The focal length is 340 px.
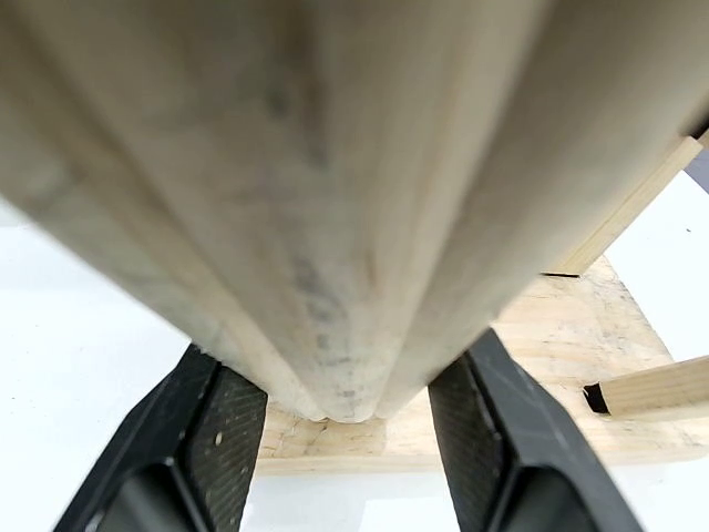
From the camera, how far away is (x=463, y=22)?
0.087 ft

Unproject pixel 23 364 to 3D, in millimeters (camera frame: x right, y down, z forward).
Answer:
(-153, 36, 157)

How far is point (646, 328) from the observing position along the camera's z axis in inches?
6.94

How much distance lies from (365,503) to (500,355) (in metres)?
0.100

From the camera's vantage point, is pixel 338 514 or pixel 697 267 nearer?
pixel 338 514

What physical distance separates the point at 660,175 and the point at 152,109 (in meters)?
0.192

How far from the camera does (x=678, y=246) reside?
0.823 feet

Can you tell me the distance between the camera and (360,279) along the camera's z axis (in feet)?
0.156

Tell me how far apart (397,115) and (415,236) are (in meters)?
0.015

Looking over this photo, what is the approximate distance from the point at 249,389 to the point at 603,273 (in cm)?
20.7

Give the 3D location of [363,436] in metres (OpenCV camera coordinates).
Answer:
(0.005, 0.055, 0.124)

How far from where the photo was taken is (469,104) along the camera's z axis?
0.031 metres

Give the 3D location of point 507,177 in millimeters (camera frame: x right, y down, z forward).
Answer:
(17, -12, 36)

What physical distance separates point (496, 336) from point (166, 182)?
0.064 metres

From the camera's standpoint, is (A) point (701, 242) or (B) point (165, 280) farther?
(A) point (701, 242)

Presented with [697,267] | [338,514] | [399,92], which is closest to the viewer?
[399,92]

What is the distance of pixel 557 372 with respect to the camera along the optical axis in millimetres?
150

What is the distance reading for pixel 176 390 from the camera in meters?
0.061

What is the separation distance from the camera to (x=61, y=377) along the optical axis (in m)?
0.155

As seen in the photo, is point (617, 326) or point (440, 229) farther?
point (617, 326)

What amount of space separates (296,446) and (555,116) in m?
0.123

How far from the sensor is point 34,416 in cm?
14.5

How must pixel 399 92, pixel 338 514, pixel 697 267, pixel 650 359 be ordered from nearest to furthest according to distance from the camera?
pixel 399 92 → pixel 338 514 → pixel 650 359 → pixel 697 267
